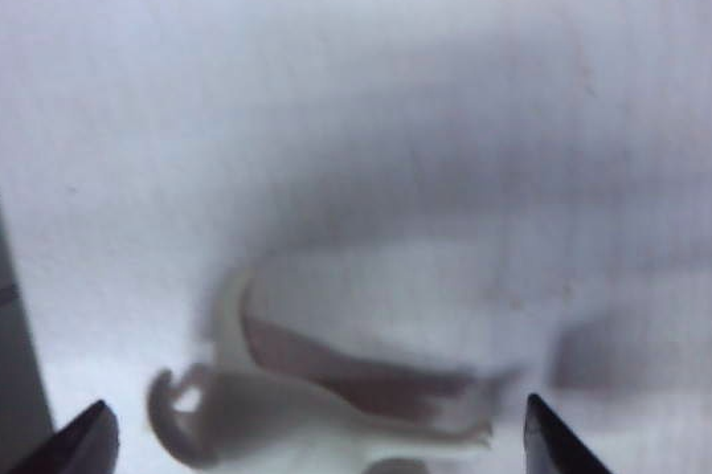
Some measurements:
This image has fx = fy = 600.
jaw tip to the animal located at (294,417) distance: 12mm
